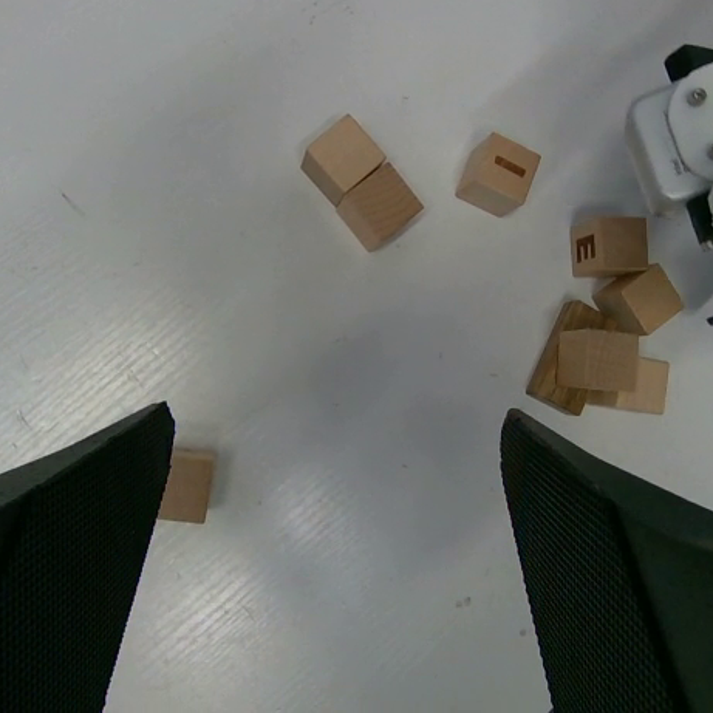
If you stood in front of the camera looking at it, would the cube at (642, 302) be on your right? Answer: no
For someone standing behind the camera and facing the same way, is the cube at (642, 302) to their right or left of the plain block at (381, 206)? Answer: right
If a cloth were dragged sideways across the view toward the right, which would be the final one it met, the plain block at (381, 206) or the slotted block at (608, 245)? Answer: the slotted block
